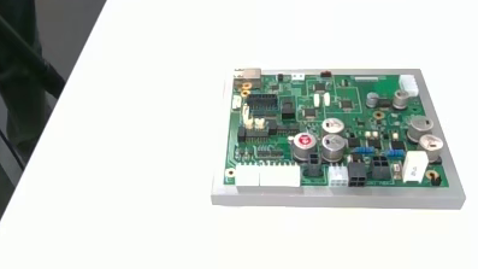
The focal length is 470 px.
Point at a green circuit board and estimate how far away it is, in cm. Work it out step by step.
Pixel: (261, 117)
Edges: (228, 127), (408, 130)
Apparent span = √((408 - 228)² + (130 - 127)²) = 180 px
Physical span ≈ 16.1 cm
Distance from the camera = focal length · physical span / apparent span = 470 · 16.1 / 180 = 42.0 cm
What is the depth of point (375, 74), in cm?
48.2
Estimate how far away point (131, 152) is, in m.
0.625
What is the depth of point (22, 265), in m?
0.511
